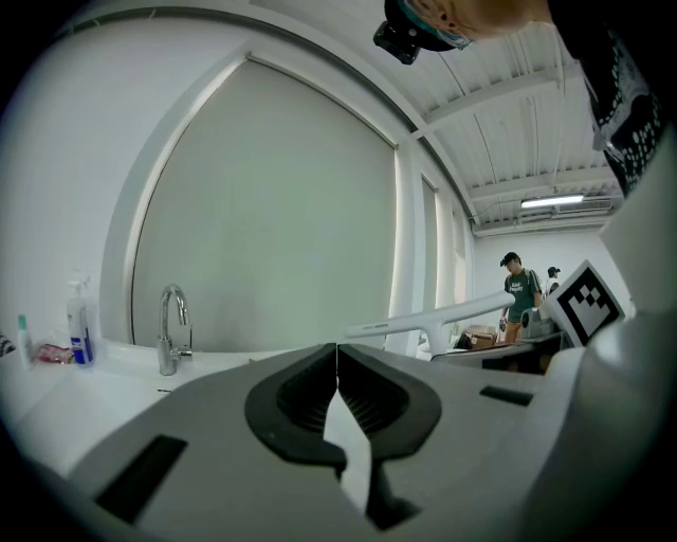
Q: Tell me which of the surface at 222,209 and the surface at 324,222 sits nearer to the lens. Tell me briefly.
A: Pretty sure it's the surface at 222,209.
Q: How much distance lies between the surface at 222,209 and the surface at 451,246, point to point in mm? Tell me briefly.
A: 2338 millimeters or so.
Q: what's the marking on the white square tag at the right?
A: Black-and-white blocky fiducial pattern
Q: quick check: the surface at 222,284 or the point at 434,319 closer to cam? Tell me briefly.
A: The point at 434,319 is closer to the camera.
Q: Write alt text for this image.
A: Fisheye gripper view of a white sink area with a chrome faucet and people in the background.
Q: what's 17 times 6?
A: 102
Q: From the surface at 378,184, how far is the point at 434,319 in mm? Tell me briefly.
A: It comes to 1283 millimeters.
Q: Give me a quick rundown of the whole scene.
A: Fisheye view from a gripper over a white counter, with a chrome faucet and a few bottles on the left and a large pale panel or covered window behind. A white long-handled tool sits just past the jaws. On the right, people stand in the background of a white room, and someone's arm reaches in at the top.
